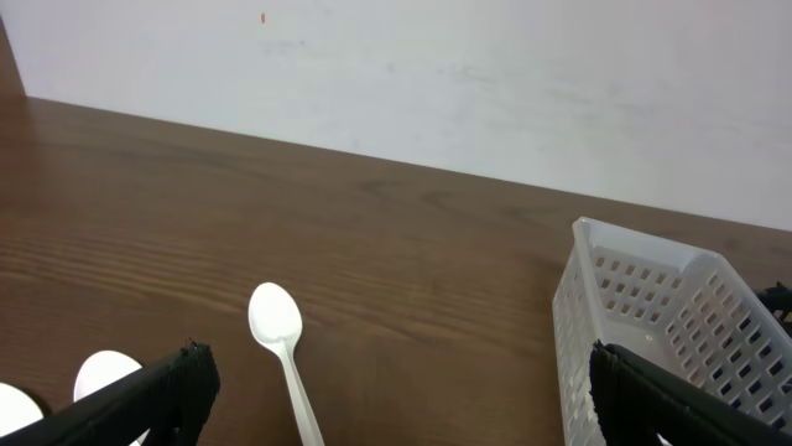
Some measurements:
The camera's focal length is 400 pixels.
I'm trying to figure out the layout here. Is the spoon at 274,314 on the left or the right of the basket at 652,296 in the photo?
left
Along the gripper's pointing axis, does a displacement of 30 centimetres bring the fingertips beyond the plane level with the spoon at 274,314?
yes
